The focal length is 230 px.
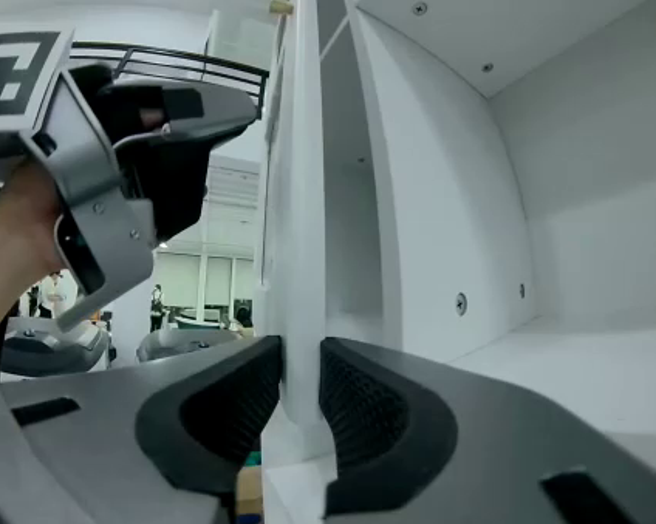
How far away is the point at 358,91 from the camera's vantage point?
0.27m

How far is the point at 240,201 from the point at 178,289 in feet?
12.37

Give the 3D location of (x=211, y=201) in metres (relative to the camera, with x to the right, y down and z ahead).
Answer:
(-1.448, -0.729, 2.622)

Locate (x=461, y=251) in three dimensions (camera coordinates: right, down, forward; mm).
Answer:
(94, -6, 155)

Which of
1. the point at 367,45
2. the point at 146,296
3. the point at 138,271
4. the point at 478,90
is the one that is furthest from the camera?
the point at 146,296

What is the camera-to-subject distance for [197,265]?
5.37 m

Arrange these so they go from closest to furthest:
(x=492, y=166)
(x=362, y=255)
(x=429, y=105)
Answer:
(x=429, y=105) → (x=492, y=166) → (x=362, y=255)

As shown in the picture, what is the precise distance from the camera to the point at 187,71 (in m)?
1.65

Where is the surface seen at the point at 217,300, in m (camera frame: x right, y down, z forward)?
(-2.827, 1.056, 5.682)

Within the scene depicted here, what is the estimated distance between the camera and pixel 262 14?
200.4cm

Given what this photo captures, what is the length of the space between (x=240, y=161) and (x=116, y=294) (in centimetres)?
192.3

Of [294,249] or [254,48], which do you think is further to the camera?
[254,48]

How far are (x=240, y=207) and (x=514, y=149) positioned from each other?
3.02m

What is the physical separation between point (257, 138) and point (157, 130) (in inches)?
78.49

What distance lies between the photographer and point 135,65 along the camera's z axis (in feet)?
4.42

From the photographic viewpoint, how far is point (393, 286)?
12.4 centimetres

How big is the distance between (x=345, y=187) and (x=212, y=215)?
310.2 centimetres

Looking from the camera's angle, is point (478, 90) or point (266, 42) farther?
point (266, 42)

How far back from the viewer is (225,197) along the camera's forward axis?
101.84 inches

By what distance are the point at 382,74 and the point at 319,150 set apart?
9.9cm

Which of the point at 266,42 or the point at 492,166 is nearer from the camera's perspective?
the point at 492,166

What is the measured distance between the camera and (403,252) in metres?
0.12

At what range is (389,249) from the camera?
0.418ft
